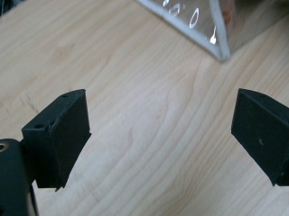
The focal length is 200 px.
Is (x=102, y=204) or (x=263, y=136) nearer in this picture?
(x=263, y=136)

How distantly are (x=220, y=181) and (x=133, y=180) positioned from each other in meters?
0.075

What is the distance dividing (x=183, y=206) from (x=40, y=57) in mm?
262

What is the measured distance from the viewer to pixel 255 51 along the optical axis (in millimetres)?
213

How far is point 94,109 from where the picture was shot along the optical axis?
0.218 meters

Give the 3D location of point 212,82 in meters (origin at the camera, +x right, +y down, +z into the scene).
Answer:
(0.072, -0.027, 0.206)

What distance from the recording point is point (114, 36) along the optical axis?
0.268 meters

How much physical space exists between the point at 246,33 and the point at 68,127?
0.754 feet

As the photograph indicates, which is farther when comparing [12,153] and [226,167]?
[226,167]

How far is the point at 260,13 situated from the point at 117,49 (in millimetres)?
181

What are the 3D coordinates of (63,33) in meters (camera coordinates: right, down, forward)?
(-0.119, -0.110, 0.292)

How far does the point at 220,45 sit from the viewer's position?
0.732 feet

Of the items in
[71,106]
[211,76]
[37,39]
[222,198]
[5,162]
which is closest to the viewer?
[5,162]

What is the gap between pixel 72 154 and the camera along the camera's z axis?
8.7 centimetres

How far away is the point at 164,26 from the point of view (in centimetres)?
25.8

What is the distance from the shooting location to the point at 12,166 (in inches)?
2.36

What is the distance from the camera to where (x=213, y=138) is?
17.9 centimetres

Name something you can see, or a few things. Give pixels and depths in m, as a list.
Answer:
- bag (221, 53): 0.219 m
